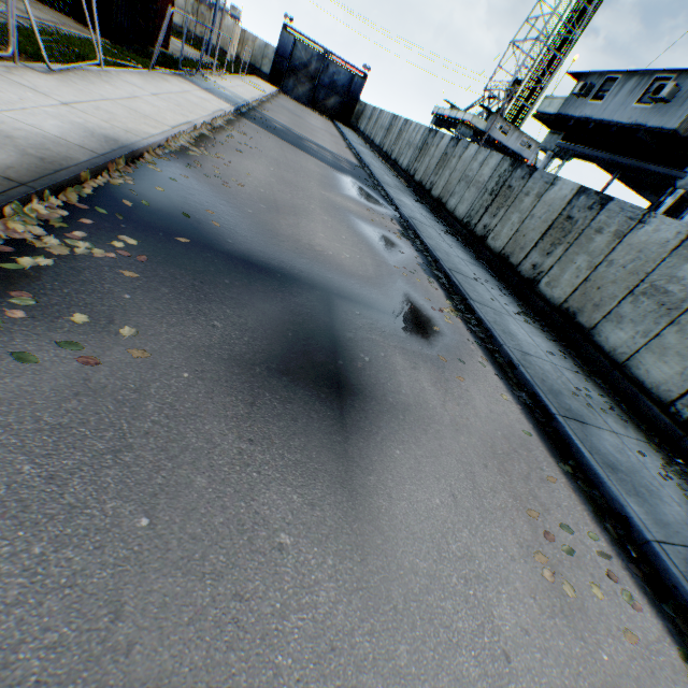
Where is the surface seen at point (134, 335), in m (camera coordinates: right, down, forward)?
(-1.96, -0.08, 3.22)

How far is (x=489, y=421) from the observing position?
15.9 ft

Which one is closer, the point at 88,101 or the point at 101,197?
the point at 101,197

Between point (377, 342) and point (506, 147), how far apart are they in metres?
42.7

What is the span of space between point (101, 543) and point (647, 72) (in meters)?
20.6

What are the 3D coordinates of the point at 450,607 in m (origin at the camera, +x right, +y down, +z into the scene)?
(0.80, 1.97, 2.57)

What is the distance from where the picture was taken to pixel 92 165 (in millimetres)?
5059

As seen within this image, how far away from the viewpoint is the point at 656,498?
486 cm

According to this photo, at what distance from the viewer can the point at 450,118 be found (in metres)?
40.0

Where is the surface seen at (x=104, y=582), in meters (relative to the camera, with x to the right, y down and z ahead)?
(-1.28, 1.28, 1.85)

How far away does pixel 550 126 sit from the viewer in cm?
1825

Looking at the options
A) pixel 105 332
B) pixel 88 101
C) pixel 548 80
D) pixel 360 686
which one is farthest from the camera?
pixel 548 80

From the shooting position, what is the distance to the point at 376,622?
2.27 m

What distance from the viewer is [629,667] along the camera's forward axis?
285cm

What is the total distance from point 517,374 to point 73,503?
6.53m

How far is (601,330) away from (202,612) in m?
9.58

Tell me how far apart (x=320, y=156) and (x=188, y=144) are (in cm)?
978

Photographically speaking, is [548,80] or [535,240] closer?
[535,240]

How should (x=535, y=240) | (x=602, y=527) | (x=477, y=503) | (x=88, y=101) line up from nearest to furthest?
1. (x=477, y=503)
2. (x=602, y=527)
3. (x=88, y=101)
4. (x=535, y=240)

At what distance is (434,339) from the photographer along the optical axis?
20.3ft

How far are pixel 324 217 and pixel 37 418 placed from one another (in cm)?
786

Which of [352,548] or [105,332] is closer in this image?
[352,548]

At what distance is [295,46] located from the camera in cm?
4084
